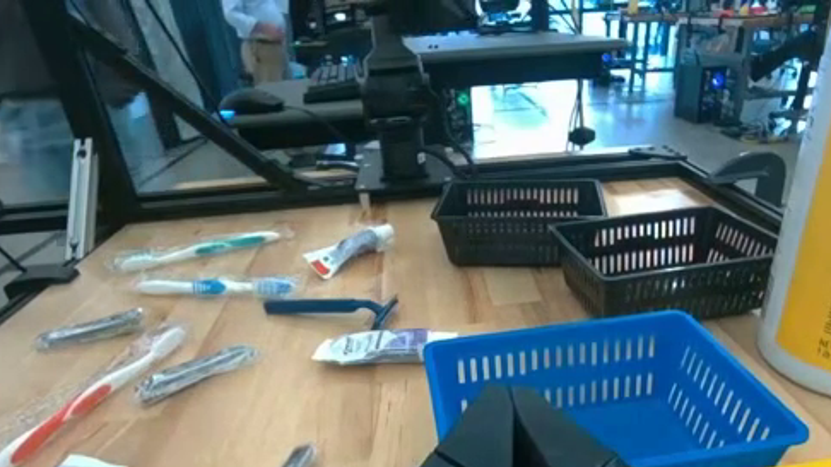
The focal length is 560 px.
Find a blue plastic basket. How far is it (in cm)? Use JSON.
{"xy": [640, 375], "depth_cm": 32.7}
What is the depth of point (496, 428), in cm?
8.3
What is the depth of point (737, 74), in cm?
416.3
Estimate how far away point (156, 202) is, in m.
0.71
